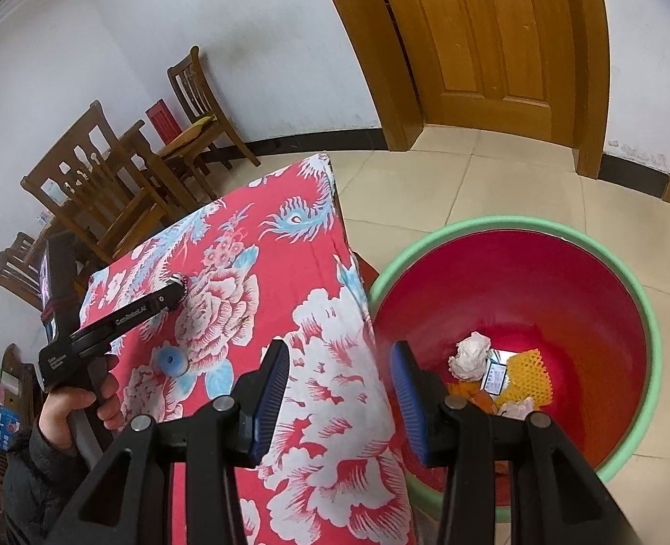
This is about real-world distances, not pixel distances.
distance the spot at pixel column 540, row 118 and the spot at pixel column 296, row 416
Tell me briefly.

Approximately 1.417 m.

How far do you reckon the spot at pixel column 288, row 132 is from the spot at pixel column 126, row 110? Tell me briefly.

Looks like 1.652 m.

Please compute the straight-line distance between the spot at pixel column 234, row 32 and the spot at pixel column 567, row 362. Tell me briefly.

Somewhere around 1.774 m.

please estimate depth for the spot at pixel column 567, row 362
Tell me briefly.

It's about 0.271 m away.

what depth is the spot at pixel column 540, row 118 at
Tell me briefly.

0.909 m from the camera.

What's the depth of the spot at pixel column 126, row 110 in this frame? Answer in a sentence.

The camera is 1.748 m from the spot at pixel column 126, row 110.

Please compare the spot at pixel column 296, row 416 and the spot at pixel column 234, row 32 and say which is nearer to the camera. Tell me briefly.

The spot at pixel column 296, row 416, I think.

